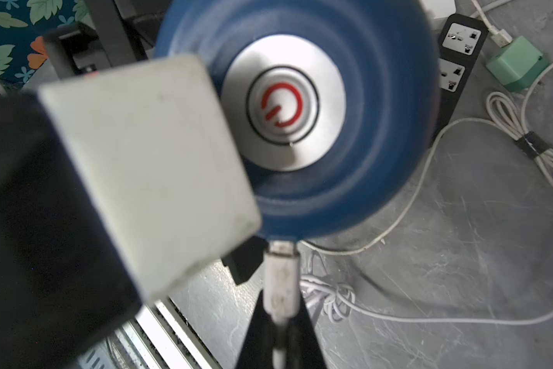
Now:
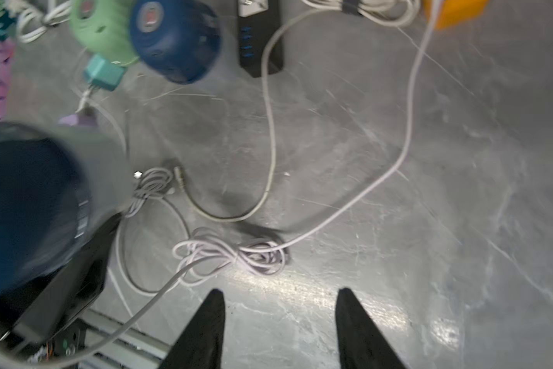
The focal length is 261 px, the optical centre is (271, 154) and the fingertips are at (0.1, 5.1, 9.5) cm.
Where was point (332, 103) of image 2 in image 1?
[460, 212]
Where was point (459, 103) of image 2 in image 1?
out of view
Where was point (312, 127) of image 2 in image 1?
[430, 218]
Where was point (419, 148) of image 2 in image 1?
[524, 311]
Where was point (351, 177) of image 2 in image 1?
[444, 288]
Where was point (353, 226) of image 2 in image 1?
[423, 331]
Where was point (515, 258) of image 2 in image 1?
out of view
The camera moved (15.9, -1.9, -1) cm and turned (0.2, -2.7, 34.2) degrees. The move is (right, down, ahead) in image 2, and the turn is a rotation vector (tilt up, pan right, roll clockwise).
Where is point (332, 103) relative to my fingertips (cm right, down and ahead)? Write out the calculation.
In image 1: (460, 212)
Lens distortion: small
Without the rotation = (460, 212) rotated by (-0.2, 2.7, -34.2) degrees = (479, 91)
Parallax in x = 479 - 332 = 147 px
Pixels from centre = 479 - 271 = 208 px
Depth = (focal length * move right - pixels from centre * move ahead) / parallax = (261 * 15.9 - 208 * (-1)) / 147 = (4149.9 - (-208)) / 147 = 4357.9 / 147 = 29.6 cm
Right of the camera ~ 6.9 cm
Down from the camera ~ -5.4 cm
Offset = (right, down, depth) - fingertips = (6.9, -5.4, 29.6) - (0.1, 5.1, 9.5) = (6.8, -10.5, 20.1) cm
Is that point where the fingertips would close? no
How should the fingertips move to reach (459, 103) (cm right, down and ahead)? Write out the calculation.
In image 1: out of view, so can't triangulate
Estimated depth ~ 25.2 cm
Right of the camera ~ 18.1 cm
Down from the camera ~ -4.6 cm
Offset = (right, down, depth) - fingertips = (18.1, -4.6, 25.2) - (0.1, 5.1, 9.5) = (18.0, -9.7, 15.7) cm
Is that point where the fingertips would close? no
